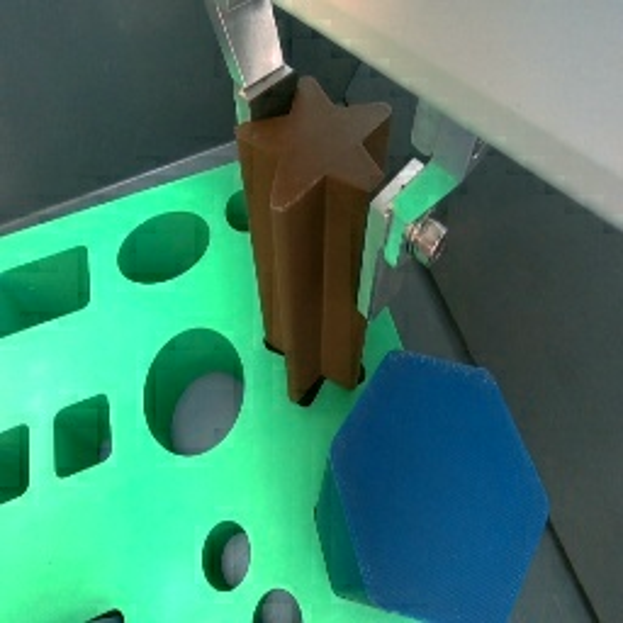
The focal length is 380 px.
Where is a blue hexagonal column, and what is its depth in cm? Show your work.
Position in the image: (431, 507)
Endpoints: (330, 465), (545, 516)
Size in the image = sqrt((545 - 330)**2 + (516 - 465)**2) = 221 px
True size ~ 4.8 cm
Depth = focal length * true size / size in the image = 380 * 4.8 / 221 = 8.3 cm
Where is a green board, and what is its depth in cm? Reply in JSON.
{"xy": [88, 312], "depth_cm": 21.5}
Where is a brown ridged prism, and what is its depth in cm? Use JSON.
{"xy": [310, 174], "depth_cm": 11.4}
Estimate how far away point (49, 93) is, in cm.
26.1
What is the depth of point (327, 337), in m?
0.164
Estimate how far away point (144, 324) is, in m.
0.213
